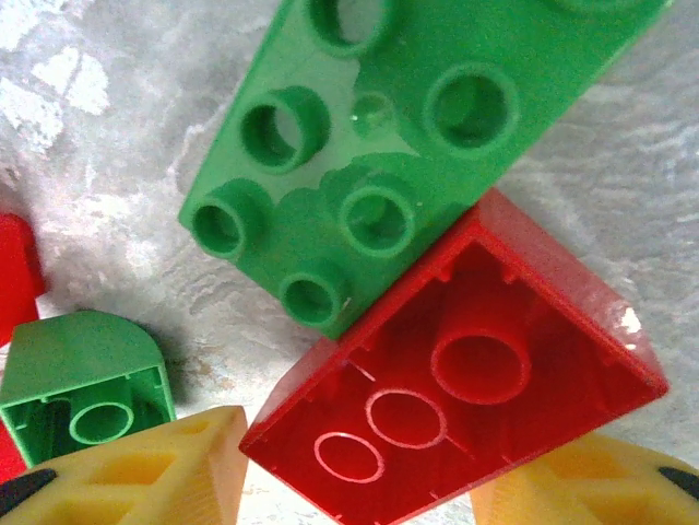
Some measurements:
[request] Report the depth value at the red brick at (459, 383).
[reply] 55 mm.
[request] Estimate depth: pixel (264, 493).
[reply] 130 mm.
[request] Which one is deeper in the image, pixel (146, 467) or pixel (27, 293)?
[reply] Pixel (27, 293).
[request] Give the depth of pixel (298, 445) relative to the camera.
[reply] 82 mm.
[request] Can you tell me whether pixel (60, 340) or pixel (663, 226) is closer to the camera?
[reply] Pixel (663, 226).
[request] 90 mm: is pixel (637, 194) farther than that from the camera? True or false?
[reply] False.
